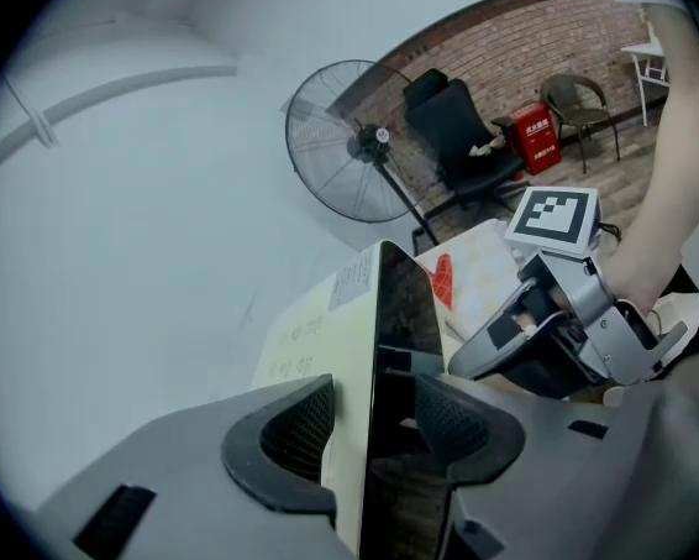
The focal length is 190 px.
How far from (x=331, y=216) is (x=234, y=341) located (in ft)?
2.487

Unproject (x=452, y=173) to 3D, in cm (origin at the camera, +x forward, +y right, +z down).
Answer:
(133.6, 86.6, -92.6)

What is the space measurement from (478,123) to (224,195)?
182.0 centimetres

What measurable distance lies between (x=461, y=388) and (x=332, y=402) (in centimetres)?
6.6

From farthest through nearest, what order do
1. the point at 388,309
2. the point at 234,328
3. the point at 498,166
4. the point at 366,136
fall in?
the point at 498,166 > the point at 366,136 > the point at 234,328 > the point at 388,309

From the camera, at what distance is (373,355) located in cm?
10.0

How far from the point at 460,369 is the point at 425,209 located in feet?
6.504

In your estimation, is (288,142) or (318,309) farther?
(288,142)

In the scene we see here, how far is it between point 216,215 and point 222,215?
0.021 meters

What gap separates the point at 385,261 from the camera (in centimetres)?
12.5

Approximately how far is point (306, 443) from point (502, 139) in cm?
203.3

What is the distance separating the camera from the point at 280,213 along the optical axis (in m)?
0.747

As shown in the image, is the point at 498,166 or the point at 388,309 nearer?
the point at 388,309

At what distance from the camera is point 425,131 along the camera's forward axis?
1189 mm

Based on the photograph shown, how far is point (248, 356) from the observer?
0.467 meters

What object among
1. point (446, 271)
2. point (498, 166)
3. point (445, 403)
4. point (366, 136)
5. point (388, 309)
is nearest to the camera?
point (445, 403)

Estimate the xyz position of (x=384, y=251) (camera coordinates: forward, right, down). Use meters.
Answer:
(0.128, 0.024, -0.020)

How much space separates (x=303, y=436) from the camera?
0.063 meters

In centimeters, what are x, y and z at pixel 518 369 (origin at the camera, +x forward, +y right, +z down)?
(10.2, 12.8, 7.0)

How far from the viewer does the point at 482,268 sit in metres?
0.359

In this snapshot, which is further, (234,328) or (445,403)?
(234,328)

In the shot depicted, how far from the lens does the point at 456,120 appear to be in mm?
1072

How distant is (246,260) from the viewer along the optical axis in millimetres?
572
